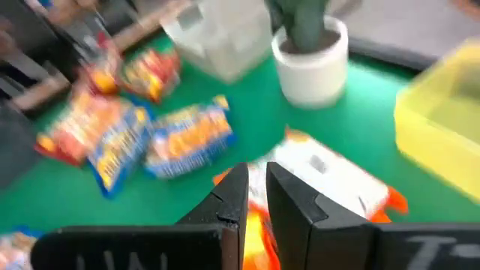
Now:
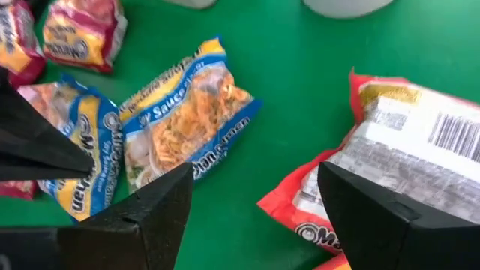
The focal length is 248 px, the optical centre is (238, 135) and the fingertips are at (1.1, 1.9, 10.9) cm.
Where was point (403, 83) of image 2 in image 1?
[305, 134]
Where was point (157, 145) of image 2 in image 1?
[170, 144]
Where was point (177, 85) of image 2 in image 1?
[193, 114]
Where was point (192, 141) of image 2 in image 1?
[191, 145]
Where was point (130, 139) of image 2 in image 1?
[156, 139]
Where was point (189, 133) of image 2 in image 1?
[191, 141]
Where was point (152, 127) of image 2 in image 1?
[171, 134]
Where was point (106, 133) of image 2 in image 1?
[144, 130]
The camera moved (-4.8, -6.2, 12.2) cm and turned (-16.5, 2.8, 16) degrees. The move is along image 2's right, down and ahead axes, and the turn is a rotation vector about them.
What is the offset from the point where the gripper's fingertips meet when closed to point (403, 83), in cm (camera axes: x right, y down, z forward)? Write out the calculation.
Match in image 1: (305, 134)
Lens distortion: small
With the camera's turn undone = (305, 134) rotated by (16.5, -2.8, -16) degrees = (282, 44)
Parallax in x = 282 - 403 = -121 px
Pixels from centre = 282 - 238 = 44 px
Depth = (focal length · move right - pixels from centre · move ahead) / parallax = (248 · (-4.8) - 44 · 12.2) / (-121) = (-1190.4 - 536.8) / (-121) = -1727.2 / (-121) = 14.3 cm
Right of the camera = (x - centre x) · depth / focal length = (403 - 238) · 14.3 / 248 = 9.5 cm
Down from the camera = (y - centre y) · depth / focal length = (83 - 135) · 14.3 / 248 = -3.0 cm
From the fingertips = (right, down, depth) - fingertips = (9.5, -3.0, 14.3) - (1.1, 1.9, 10.9) = (8.4, -4.9, 3.4) cm
Would the fingertips close on that exact spot? no
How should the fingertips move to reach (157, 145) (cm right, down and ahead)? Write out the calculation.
Match in image 1: (170, 144)
Lens distortion: small
With the camera's turn undone = (170, 144) rotated by (16.5, -2.8, -16) degrees = (150, 93)
Parallax in y = 93 - 145 = -52 px
Pixels from centre = 93 - 135 = -42 px
Depth = (focal length · move down - pixels from centre · move ahead) / parallax = (248 · (-6.2) - (-42) · 12.2) / (-52) = (-1537.6 - (-512.4)) / (-52) = -1025.2 / (-52) = 19.7 cm
Right of the camera = (x - centre x) · depth / focal length = (157 - 238) · 19.7 / 248 = -6.4 cm
Down from the camera = (y - centre y) · depth / focal length = (145 - 135) · 19.7 / 248 = 0.8 cm
From the fingertips = (right, down, depth) - fingertips = (-6.4, 0.8, 19.7) - (1.1, 1.9, 10.9) = (-7.5, -1.1, 8.8) cm
Would the fingertips close on that exact spot? no
